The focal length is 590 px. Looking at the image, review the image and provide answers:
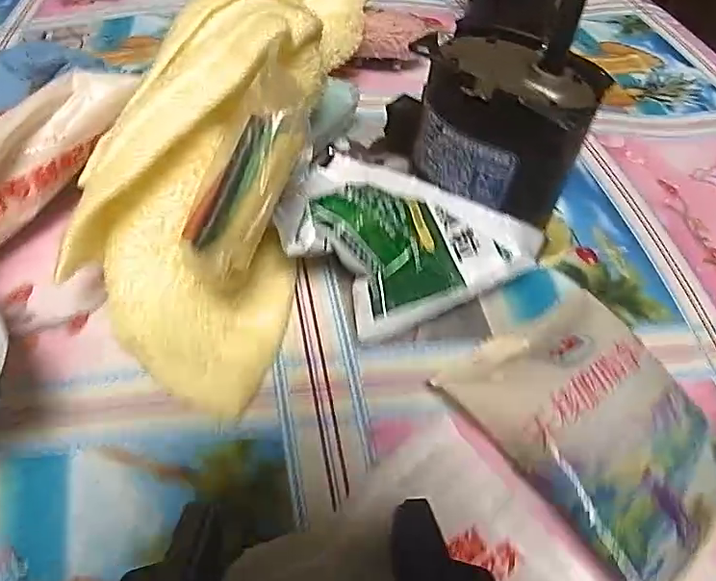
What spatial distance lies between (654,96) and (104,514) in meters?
0.356

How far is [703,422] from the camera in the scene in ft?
0.526

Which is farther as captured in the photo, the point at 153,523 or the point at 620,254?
the point at 620,254

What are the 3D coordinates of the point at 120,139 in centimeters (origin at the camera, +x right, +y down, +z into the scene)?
(-6.4, -4.3, 15.1)

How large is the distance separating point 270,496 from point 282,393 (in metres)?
0.029

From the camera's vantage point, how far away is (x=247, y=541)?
12.6cm

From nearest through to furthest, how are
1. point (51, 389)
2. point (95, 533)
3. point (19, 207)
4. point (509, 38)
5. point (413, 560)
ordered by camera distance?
point (413, 560) → point (95, 533) → point (51, 389) → point (19, 207) → point (509, 38)

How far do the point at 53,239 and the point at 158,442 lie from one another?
0.298 feet

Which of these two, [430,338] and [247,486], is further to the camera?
[430,338]

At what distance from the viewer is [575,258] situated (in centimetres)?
20.9

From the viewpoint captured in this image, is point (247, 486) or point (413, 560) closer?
point (413, 560)

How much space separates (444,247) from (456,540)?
3.32 inches

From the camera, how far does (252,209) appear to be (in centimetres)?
14.7

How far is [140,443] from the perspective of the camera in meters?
0.139

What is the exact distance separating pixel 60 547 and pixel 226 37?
0.145 metres

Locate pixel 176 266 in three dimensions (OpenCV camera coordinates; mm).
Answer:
(-49, -7, 155)

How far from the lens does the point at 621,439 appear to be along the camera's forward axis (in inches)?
5.89

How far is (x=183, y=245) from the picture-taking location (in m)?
0.155

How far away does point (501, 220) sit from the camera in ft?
0.610

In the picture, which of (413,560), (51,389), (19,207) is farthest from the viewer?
(19,207)

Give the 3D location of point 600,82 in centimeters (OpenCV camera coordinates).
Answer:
(8.4, -7.3, 18.4)

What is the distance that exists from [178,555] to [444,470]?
0.245 ft

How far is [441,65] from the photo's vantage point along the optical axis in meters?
0.181
